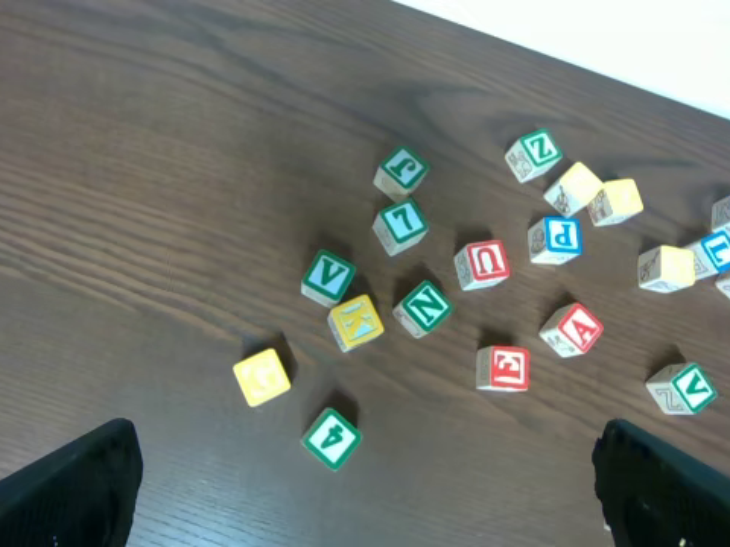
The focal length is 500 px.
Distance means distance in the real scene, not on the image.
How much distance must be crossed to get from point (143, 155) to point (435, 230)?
0.243m

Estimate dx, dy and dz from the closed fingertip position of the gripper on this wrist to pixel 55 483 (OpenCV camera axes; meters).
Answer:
(-0.044, -0.003, -0.025)

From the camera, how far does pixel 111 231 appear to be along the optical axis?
1.221ft

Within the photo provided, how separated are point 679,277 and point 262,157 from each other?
35.6cm

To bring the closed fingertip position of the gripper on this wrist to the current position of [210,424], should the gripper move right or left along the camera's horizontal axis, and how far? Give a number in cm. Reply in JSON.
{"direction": "left", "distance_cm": 10.8}

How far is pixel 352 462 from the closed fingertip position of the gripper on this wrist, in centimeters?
27.8

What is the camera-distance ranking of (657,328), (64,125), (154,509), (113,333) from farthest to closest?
(657,328) > (64,125) > (113,333) > (154,509)

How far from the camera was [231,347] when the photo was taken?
0.363 m

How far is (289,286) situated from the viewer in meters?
0.382

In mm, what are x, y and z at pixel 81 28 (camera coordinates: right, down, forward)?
(-241, -208, 415)

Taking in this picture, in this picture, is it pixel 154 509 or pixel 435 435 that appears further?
pixel 435 435

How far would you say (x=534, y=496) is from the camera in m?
0.367

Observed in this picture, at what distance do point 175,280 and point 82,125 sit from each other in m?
0.151

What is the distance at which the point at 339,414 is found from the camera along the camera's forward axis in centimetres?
36.2

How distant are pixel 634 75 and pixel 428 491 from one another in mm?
436

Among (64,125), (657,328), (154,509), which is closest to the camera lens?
(154,509)

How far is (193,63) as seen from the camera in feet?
1.383

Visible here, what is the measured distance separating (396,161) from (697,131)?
1.057 ft

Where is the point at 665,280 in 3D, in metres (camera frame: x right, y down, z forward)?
(0.245, 0.006, 0.401)

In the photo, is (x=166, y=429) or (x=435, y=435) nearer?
(x=166, y=429)

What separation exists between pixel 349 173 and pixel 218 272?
5.28 inches

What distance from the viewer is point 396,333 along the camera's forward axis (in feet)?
1.260

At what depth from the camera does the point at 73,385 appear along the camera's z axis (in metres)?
0.340

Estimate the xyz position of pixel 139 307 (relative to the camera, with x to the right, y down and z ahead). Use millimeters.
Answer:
(-165, 25, 360)

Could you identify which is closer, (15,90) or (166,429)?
(166,429)

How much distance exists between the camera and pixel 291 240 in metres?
0.391

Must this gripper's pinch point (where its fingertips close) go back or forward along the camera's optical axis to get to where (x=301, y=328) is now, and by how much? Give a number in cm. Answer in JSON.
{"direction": "forward", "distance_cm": 27.9}
